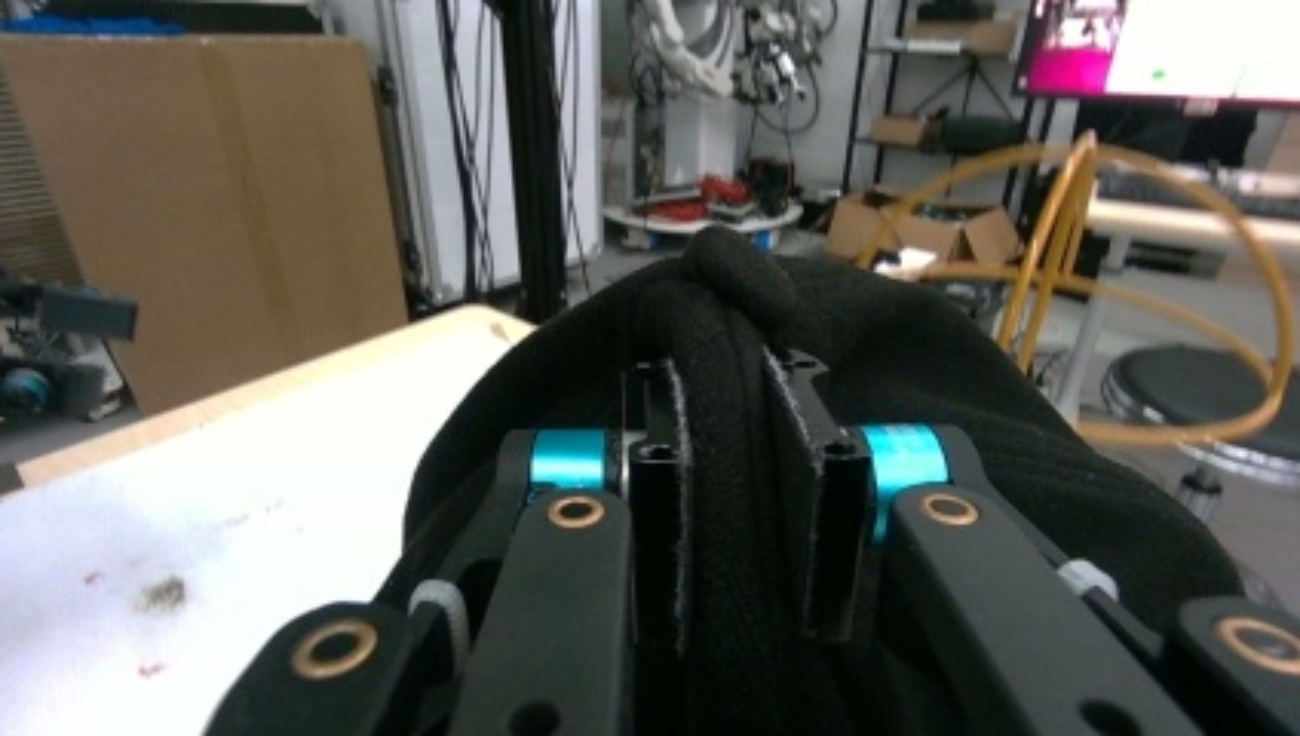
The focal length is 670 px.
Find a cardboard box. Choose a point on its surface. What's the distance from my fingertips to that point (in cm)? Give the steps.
Where the fingertips would meet: at (702, 406), depth ≈ 11.2 cm
Cardboard box: at (976, 237), depth ≈ 237.3 cm
Ahead = object depth - fingertip depth = 237.3 - 11.2 = 226.1 cm
Right of the fingertips ≈ 115.9 cm
Down from the fingertips ≈ -46.9 cm
Total distance = √(ahead² + right² + down²) = √(226.1² + 115.9² + (-46.9)²) = 258.4 cm
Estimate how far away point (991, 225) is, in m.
2.461
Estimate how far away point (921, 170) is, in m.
3.040
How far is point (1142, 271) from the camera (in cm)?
150.1
